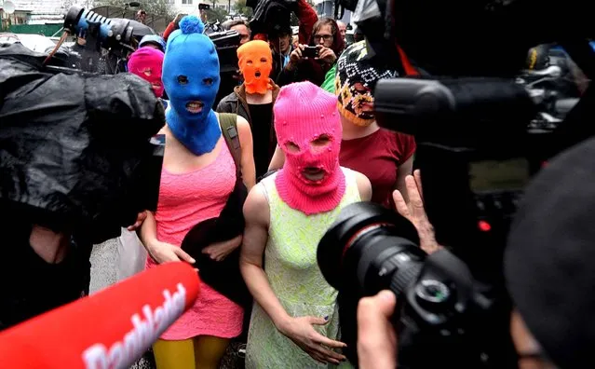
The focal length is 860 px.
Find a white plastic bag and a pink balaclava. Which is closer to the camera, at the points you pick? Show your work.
White plastic bag: pixel (129, 254), depth ≈ 289.7 cm
Pink balaclava: pixel (309, 148), depth ≈ 238.4 cm
Comparison: 238.4 < 289.7
Closer: pink balaclava
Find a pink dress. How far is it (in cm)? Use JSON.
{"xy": [178, 223], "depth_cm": 263.6}
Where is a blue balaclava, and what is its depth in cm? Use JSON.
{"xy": [192, 87], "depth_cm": 271.6}
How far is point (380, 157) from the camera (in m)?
2.754
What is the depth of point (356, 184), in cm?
249.1
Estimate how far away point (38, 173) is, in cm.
184.6
